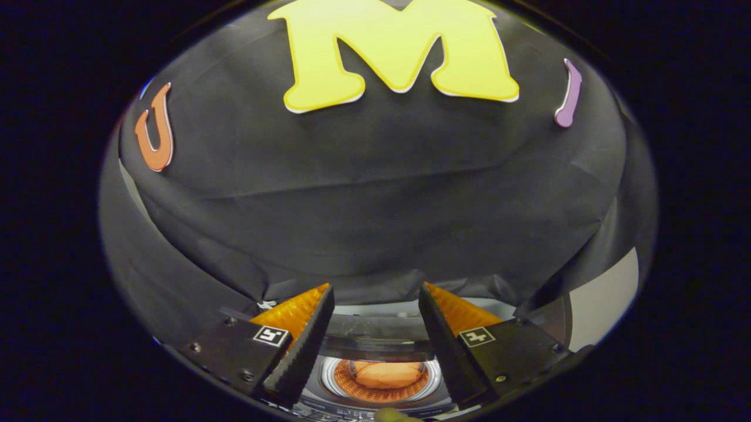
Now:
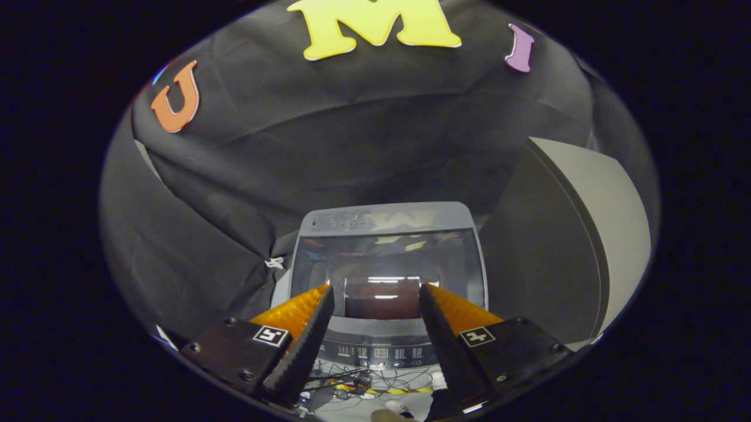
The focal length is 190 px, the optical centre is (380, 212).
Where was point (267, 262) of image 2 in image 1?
[260, 304]
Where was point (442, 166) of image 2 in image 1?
[453, 240]
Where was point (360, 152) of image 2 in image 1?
[362, 231]
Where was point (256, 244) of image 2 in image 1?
[248, 289]
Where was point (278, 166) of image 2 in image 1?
[268, 232]
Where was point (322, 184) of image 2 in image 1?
[319, 253]
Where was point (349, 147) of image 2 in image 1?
[350, 225]
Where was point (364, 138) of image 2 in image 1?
[368, 217]
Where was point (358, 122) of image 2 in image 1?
[362, 201]
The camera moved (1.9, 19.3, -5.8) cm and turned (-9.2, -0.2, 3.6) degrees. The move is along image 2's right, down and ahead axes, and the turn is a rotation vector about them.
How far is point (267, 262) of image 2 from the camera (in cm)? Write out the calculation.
Match in image 1: (260, 304)
Lens distortion: too large to triangulate
Depth by eye ≈ 109.7 cm
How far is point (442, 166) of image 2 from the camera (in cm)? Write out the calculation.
Match in image 1: (453, 240)
Lens distortion: too large to triangulate
Depth by eye ≈ 65.1 cm
